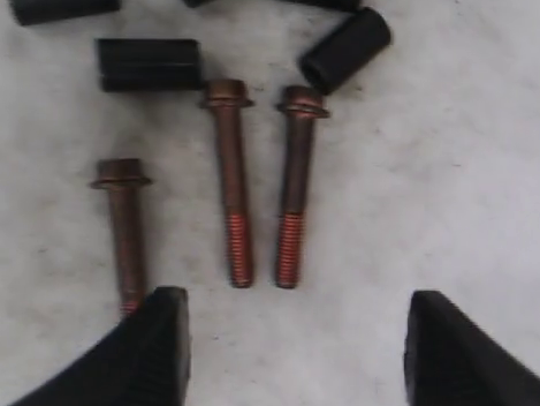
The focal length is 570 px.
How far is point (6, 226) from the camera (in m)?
0.19
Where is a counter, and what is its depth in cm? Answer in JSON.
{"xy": [516, 205], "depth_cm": 24.1}
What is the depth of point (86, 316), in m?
0.20
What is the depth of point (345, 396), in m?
0.22
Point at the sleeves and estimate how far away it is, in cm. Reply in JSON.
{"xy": [149, 65], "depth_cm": 19.0}
